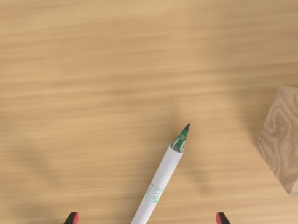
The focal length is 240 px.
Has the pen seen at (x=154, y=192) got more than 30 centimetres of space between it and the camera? No
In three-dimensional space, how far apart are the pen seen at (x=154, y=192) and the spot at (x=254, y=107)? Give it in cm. 6.9 centimetres
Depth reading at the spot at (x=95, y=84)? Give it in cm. 11.8 centimetres
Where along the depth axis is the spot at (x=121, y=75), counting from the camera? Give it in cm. 11.6 centimetres
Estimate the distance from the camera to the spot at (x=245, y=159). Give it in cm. 13.3 centimetres
